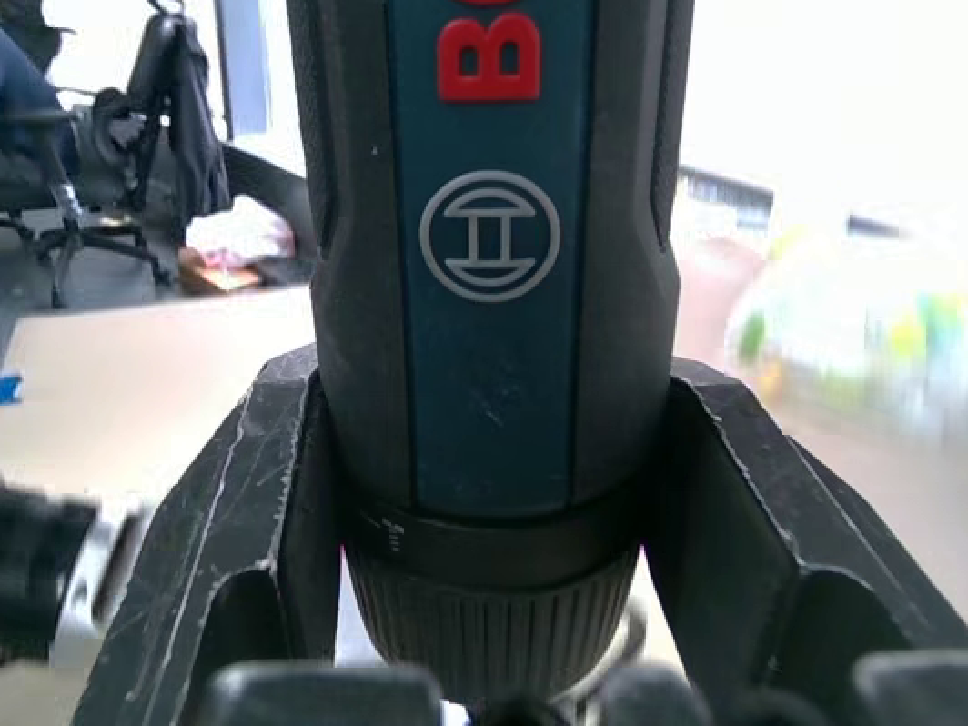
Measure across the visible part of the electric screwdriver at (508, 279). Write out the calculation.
Real size ~ 3.3 cm
Opposite edges: (315, 279), (677, 279)
Apparent size = 677 - 315 = 362 px
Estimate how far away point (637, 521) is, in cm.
7.9
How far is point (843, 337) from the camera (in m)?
0.519
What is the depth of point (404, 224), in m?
0.060
